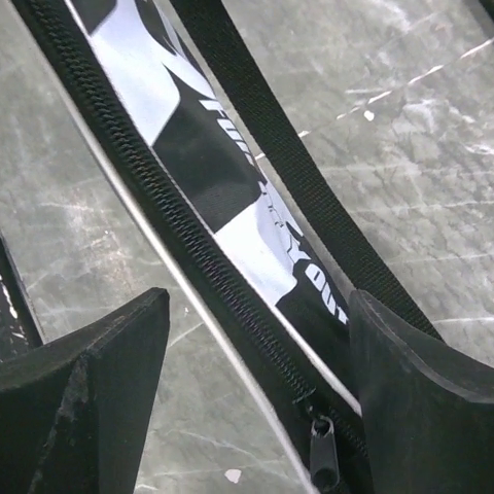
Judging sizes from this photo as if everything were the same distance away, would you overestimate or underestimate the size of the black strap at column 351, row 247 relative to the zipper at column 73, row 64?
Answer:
Underestimate
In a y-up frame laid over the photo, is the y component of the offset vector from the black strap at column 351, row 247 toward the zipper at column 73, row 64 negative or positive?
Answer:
Positive
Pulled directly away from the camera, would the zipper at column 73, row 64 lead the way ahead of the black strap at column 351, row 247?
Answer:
No
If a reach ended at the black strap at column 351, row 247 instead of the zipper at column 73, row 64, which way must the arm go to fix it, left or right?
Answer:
Left
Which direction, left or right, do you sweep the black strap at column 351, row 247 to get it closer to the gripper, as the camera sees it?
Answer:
Left
